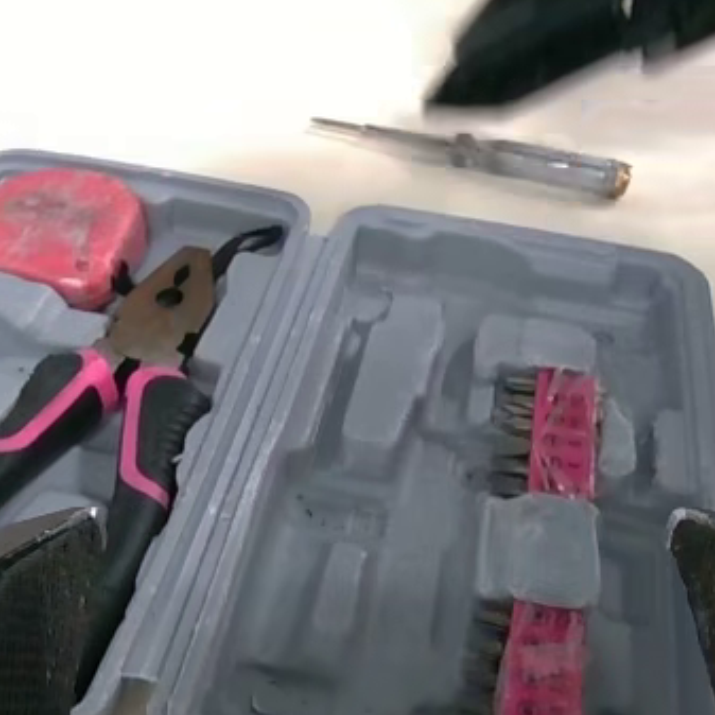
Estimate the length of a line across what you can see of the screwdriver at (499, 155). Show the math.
Real size ≈ 13.1 cm
Edges: (313, 117), (626, 182)
Size in pixels = √((626 - 313)² + (182 - 117)²) = 320 px
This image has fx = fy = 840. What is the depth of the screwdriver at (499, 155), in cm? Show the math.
Distance from the camera = focal length × real size / size in pixels = 840 × 13.1 / 320 = 34.4 cm
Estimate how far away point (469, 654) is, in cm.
18.9
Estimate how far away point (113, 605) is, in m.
0.18
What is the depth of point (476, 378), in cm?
24.1
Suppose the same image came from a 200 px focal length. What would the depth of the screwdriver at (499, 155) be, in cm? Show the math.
Distance from the camera = focal length × real size / size in pixels = 200 × 13.1 / 320 = 8.2 cm
